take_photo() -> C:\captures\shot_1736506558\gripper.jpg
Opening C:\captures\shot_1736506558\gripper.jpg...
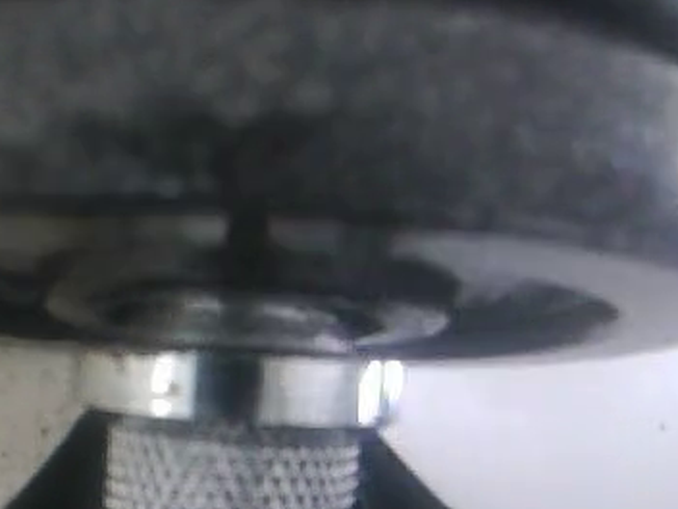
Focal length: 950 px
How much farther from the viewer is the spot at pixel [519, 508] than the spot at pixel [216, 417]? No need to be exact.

72 mm

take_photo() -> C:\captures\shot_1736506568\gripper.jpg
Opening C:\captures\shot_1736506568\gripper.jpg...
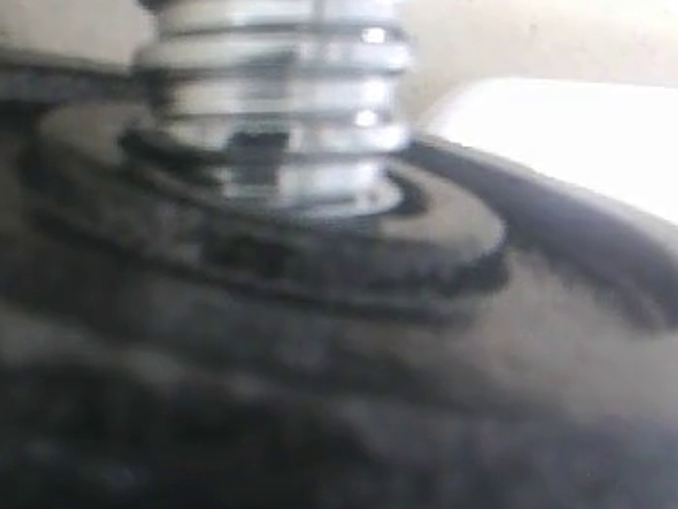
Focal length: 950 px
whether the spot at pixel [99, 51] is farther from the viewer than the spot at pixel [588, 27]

nope

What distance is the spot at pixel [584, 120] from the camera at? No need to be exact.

200 mm

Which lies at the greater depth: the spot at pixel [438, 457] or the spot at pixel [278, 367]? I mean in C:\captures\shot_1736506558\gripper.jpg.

the spot at pixel [438, 457]

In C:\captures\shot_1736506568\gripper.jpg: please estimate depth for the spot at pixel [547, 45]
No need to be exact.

188 mm

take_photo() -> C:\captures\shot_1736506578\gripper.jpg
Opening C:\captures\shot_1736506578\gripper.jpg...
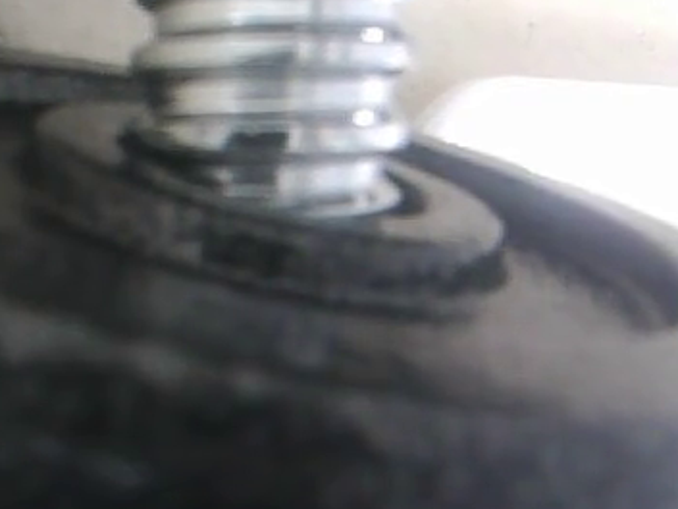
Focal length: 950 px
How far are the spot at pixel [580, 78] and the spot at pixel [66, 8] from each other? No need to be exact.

116 mm

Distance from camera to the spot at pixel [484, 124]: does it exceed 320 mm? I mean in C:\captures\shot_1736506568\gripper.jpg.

nope

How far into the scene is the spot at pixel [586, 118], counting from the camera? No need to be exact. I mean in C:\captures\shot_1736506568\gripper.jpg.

200 mm

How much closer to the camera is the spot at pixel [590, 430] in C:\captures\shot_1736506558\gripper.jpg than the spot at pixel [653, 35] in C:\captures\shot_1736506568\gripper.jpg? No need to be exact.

48 mm

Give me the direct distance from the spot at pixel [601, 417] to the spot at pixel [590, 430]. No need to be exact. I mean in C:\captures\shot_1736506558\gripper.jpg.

3 mm

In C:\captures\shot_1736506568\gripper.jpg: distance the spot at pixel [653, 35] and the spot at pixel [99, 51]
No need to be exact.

138 mm

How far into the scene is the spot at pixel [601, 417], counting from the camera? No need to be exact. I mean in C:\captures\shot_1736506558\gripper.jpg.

168 mm

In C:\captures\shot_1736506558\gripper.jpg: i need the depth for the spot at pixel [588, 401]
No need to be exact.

167 mm

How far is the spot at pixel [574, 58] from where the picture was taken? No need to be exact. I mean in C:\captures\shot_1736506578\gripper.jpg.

196 mm

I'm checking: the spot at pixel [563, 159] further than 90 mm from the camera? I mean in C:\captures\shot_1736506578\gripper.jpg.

yep

